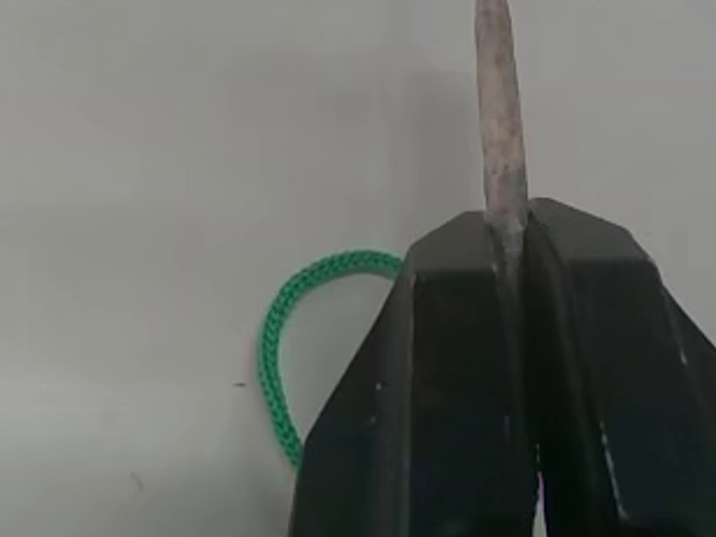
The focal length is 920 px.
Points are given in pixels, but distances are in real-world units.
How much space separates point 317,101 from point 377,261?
2.5 cm

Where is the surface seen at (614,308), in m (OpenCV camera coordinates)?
(0.020, 0.003, 0.071)

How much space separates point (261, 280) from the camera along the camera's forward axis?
11.4 centimetres

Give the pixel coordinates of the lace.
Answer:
[491, 98]

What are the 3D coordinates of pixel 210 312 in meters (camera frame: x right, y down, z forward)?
(-0.017, 0.005, 0.113)

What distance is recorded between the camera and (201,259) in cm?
11.5

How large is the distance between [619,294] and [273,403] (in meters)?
0.05

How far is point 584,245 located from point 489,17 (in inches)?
1.70

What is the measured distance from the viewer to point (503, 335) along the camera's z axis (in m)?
0.07

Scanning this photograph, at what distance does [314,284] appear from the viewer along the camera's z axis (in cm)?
11.4

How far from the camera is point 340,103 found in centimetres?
12.3

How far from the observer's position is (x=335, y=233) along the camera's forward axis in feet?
0.38

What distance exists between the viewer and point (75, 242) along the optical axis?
0.376 feet

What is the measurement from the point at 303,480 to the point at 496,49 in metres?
0.06

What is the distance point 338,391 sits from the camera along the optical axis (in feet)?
0.24
